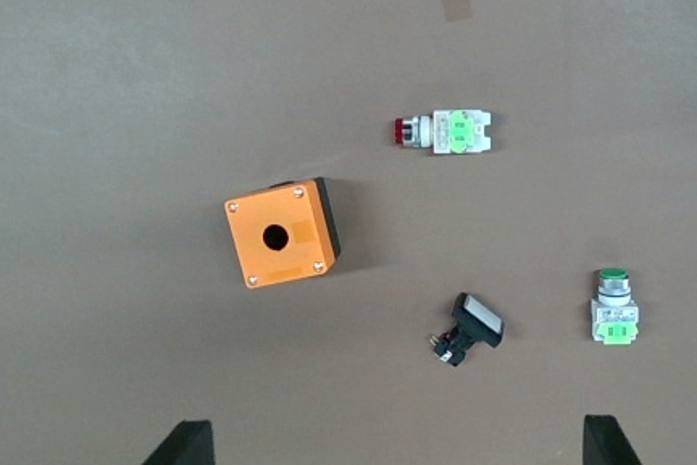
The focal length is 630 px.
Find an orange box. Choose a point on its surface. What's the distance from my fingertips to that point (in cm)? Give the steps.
Where the fingertips would meet: at (402, 429), depth ≈ 16.4 cm
Orange box: at (281, 225), depth ≈ 51.5 cm
Ahead = object depth − fingertip depth = 51.5 − 16.4 = 35.1 cm
Right of the fingertips ≈ -12.2 cm
Down from the fingertips ≈ -3.6 cm
Distance = √(ahead² + right² + down²) = √(35.1² + (-12.2)² + (-3.6)²) = 37.3 cm
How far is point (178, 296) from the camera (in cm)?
59.4
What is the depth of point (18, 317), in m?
0.604
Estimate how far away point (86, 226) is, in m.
0.588
